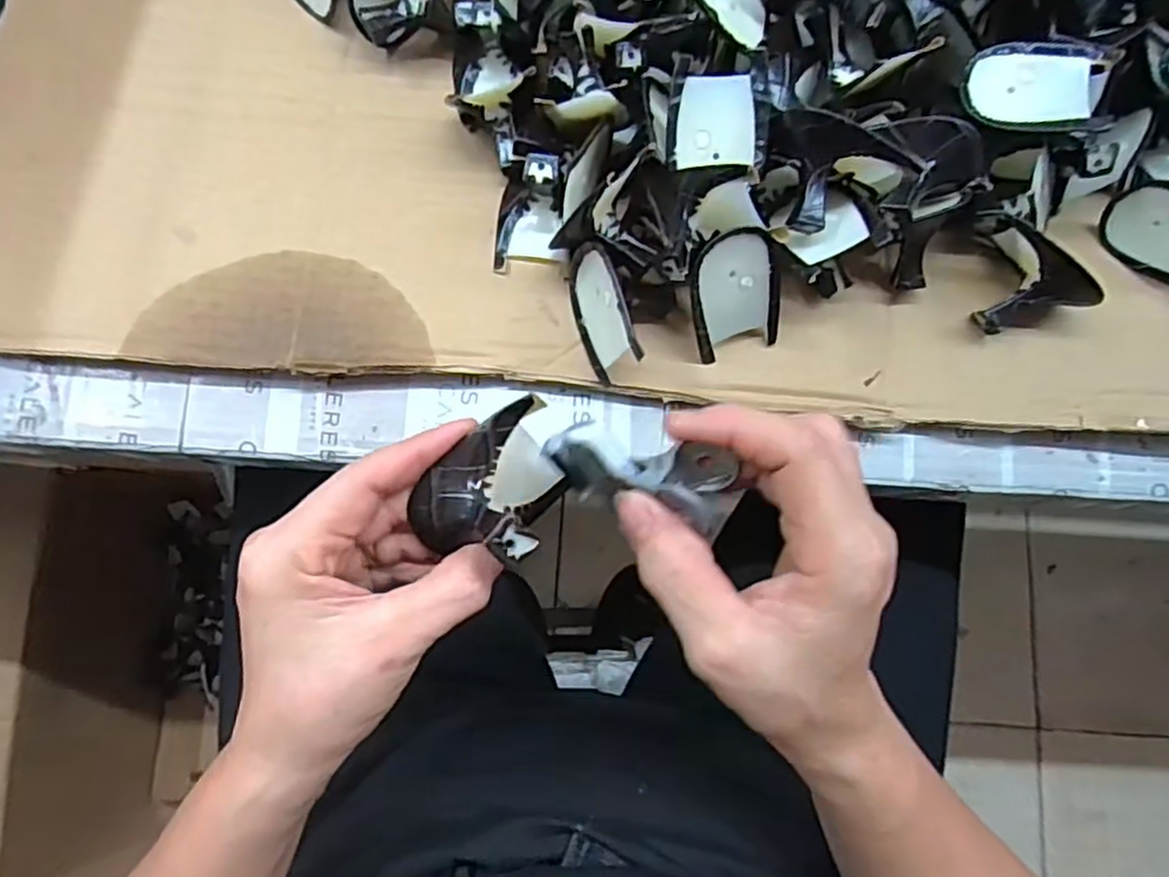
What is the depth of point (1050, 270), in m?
0.345
